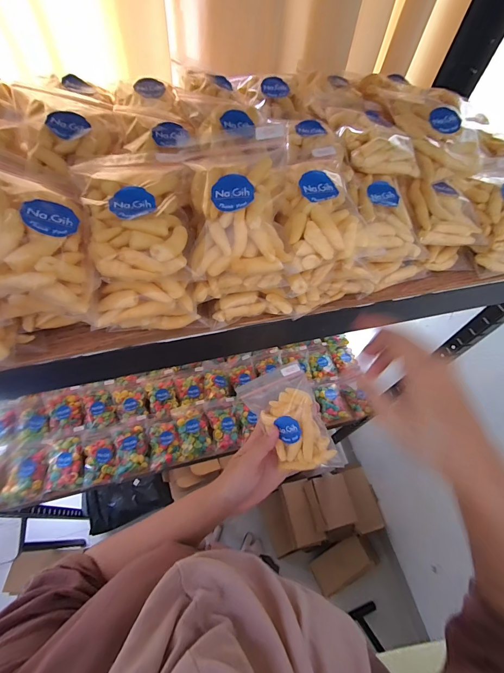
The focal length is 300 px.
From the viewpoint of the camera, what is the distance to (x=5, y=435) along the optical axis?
64.8 cm

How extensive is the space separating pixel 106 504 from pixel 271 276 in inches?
49.43

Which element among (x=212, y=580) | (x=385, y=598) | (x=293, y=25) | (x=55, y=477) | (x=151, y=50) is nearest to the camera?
(x=212, y=580)

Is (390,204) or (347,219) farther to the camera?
(390,204)

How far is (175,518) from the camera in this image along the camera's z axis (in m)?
0.331

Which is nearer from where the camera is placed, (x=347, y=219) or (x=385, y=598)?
(x=347, y=219)

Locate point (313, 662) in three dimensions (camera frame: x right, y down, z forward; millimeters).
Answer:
(43, 226, 211)

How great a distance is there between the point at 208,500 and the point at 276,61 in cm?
52.1

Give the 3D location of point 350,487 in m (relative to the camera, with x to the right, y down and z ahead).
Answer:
(0.416, 0.641, 1.288)

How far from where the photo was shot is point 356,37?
0.399 metres

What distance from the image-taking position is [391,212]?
259mm

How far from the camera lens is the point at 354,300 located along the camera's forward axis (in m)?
0.275

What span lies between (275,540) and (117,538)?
1065mm

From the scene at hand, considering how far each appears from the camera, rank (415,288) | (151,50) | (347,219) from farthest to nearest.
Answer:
(151,50), (415,288), (347,219)

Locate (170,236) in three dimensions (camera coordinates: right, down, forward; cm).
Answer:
(-5.4, -6.6, 20.1)

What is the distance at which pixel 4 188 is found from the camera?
0.177 metres

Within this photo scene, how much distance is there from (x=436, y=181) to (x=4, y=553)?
120.6cm

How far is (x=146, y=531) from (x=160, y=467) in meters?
0.326

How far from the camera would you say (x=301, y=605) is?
10.13 inches

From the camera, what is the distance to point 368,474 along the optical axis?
4.115 ft

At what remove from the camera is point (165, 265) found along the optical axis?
197mm

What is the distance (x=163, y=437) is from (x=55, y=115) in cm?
57.7
